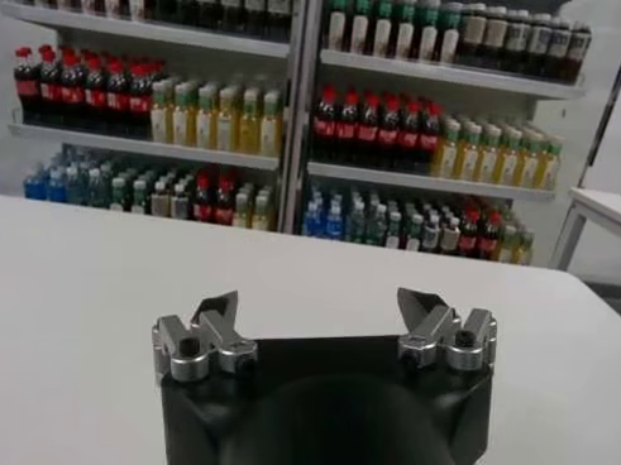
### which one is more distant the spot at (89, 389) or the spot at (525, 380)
the spot at (525, 380)

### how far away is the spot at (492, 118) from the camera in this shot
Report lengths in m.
1.62 m

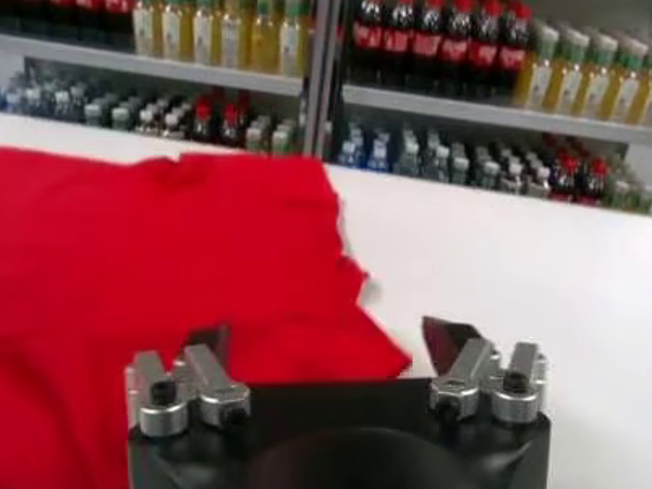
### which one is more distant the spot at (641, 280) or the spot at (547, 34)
the spot at (547, 34)

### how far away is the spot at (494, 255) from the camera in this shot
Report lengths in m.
0.46 m

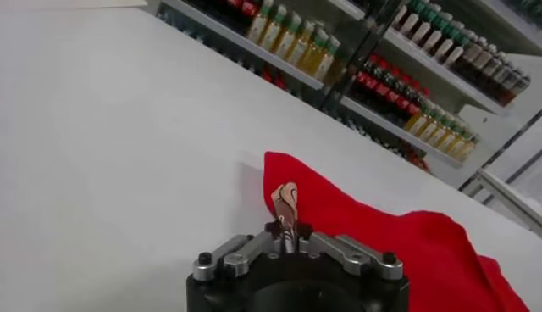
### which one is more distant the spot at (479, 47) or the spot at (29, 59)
the spot at (479, 47)

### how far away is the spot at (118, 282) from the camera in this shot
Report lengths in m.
0.15 m

